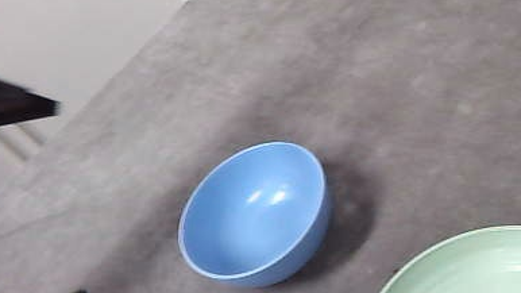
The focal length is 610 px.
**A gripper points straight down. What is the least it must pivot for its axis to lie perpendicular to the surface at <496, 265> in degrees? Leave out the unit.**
28

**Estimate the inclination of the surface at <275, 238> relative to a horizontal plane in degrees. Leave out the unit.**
2

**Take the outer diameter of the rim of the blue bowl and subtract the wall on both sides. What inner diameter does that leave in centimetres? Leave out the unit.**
12.9

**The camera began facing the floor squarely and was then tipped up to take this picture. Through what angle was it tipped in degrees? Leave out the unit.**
51

